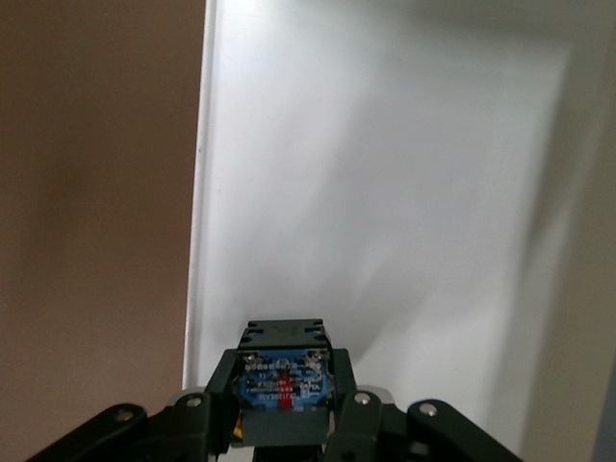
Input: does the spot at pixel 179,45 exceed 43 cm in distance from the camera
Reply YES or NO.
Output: NO
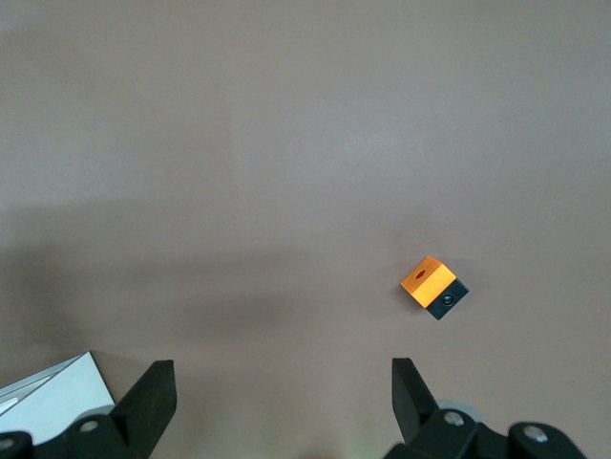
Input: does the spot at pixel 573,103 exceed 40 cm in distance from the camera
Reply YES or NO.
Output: YES
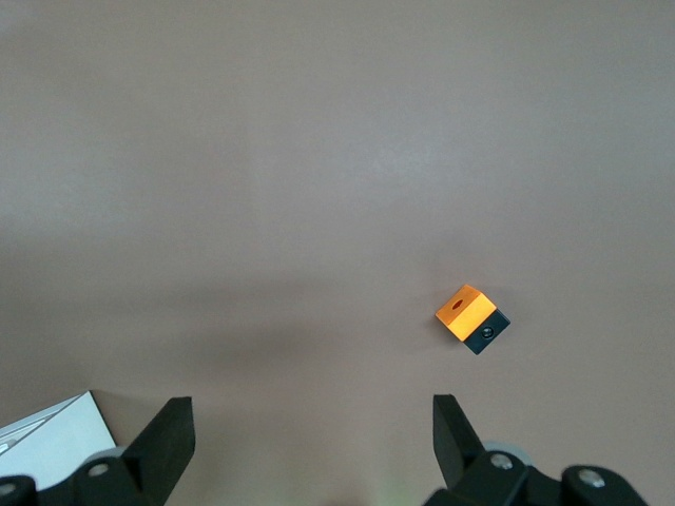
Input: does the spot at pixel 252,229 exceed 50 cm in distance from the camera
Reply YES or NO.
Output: YES
